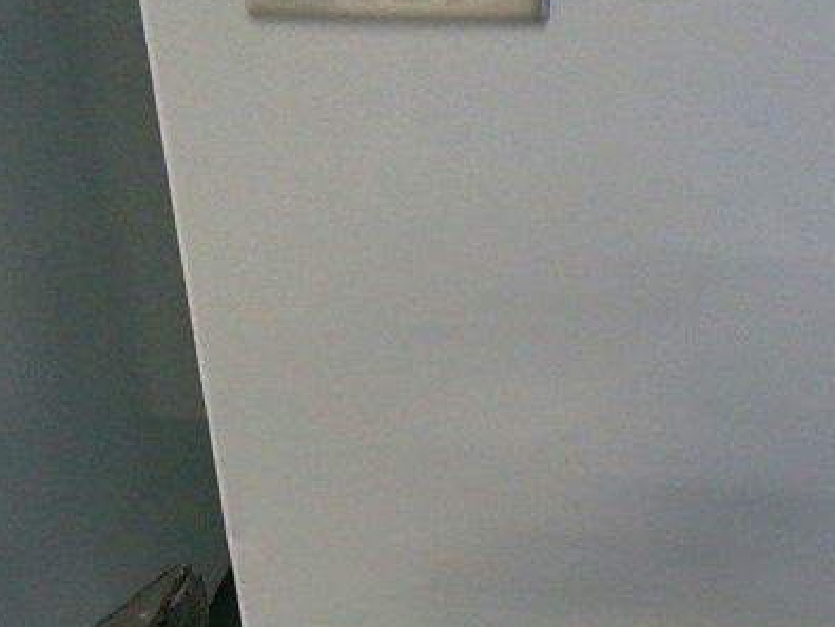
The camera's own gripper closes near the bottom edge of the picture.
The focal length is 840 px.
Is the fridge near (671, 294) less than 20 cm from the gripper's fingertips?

yes

